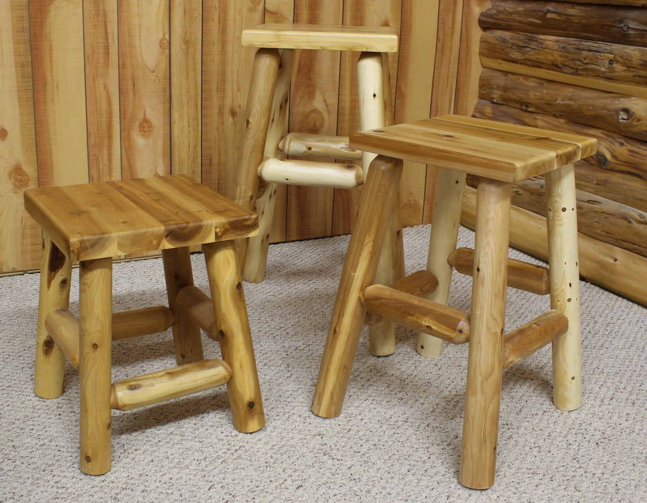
What's the depth of the stool footrest rung @ <120, 325> in this frame? Tell me briefly.
=> Depth: 2.27 m.
How wide is the stool footrest rung @ <120, 325>, so I know how far to open the claw? Tell me briefly.
=> I'd put it at 0.05 m.
I'd like the real length of the stool footrest rung @ <120, 325>, please. Tell me briefly.
=> It's 0.25 m long.
